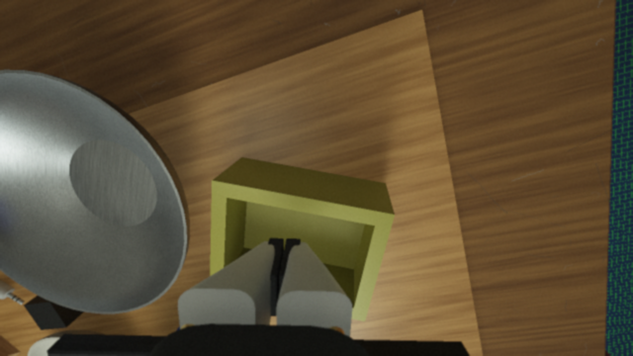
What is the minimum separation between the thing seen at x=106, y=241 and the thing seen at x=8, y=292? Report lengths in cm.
8.9
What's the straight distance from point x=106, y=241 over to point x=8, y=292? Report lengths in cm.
12.6
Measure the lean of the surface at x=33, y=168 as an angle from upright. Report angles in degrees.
58
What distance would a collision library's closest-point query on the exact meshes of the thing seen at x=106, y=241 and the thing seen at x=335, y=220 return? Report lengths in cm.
1.4
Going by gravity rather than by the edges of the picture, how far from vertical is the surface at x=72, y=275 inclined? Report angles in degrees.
42
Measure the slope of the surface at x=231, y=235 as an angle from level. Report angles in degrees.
90
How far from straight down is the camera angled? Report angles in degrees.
21
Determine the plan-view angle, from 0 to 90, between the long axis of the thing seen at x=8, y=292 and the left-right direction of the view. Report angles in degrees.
39
